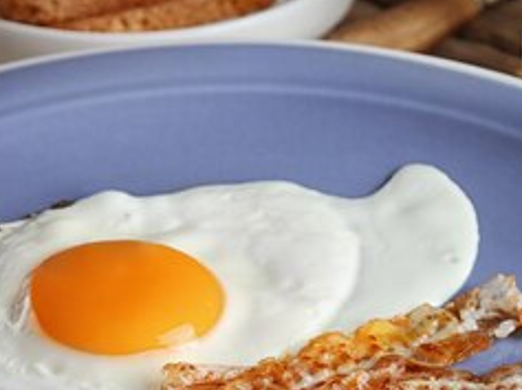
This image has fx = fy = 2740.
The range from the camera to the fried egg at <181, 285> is 624 millimetres.
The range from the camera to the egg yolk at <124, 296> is 616 millimetres.
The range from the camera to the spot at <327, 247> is 647 millimetres.
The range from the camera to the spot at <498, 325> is 627 millimetres.
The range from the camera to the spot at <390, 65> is 712 millimetres.
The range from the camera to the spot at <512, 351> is 626 millimetres.
